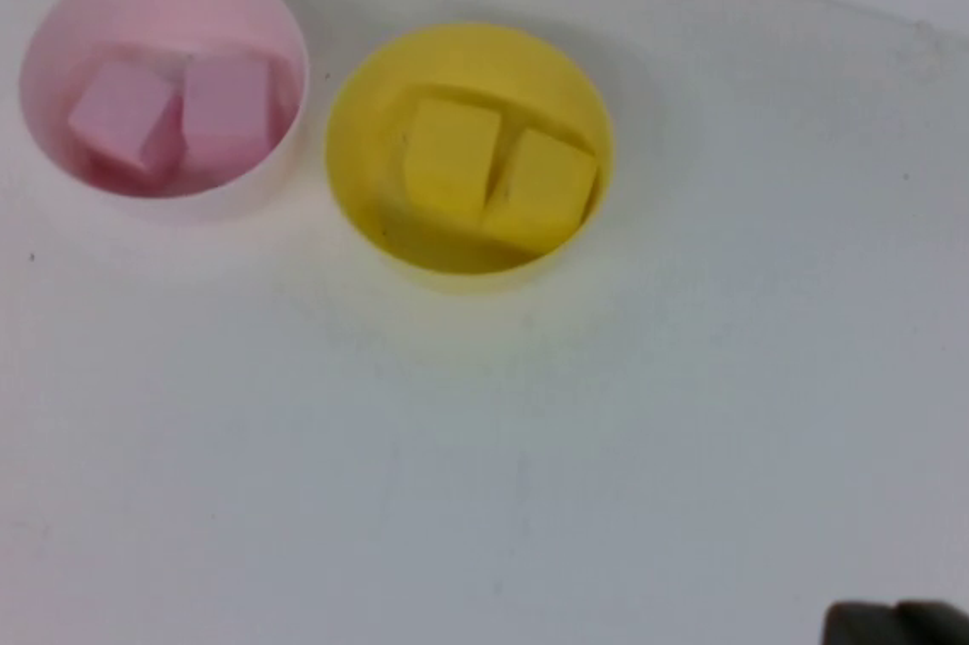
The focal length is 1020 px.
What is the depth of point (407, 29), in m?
0.50
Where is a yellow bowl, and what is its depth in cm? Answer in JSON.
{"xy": [355, 191], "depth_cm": 45.8}
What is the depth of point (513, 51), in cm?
45.3
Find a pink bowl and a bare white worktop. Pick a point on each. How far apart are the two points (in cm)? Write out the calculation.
Pink bowl: pixel (48, 63), depth ≈ 44.3 cm
Bare white worktop: pixel (458, 533), depth ≈ 43.0 cm
Gap across the image ≈ 26.7 cm
Depth gap = 44.3 - 43.0 = 1.3 cm
Total distance = √(gap across the image² + depth gap²) = √(26.7² + 1.3²) = 26.7 cm
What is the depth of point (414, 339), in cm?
45.5
